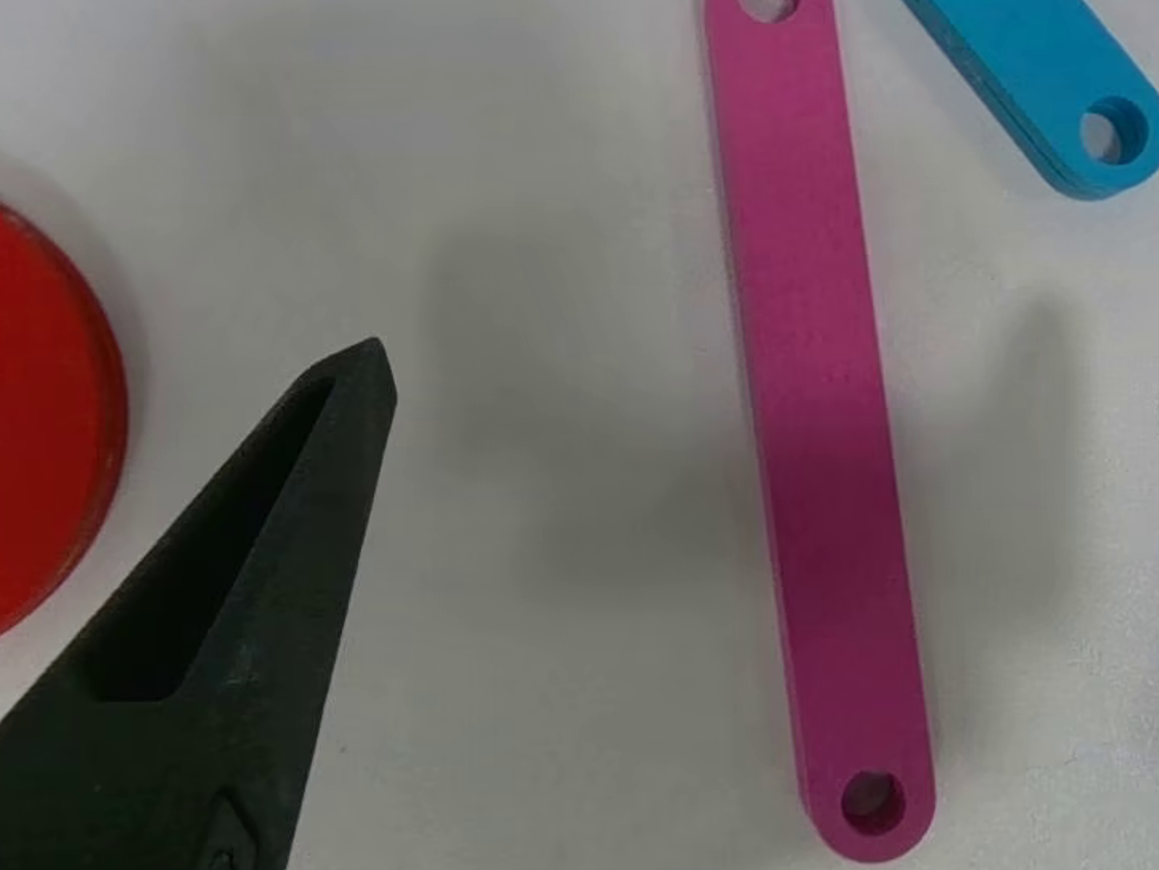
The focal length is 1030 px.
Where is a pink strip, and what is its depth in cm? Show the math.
Position in the image: (779, 95)
Edges: (753, 406), (883, 389)
Size in pixels = √((883 - 753)² + (406 - 389)²) = 131 px
Real size ≈ 1.8 cm
Distance from the camera = focal length × real size / size in pixels = 1030 × 1.8 / 131 = 14.2 cm
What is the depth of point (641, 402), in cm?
14.6
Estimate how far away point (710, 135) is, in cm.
14.9
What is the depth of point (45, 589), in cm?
13.2
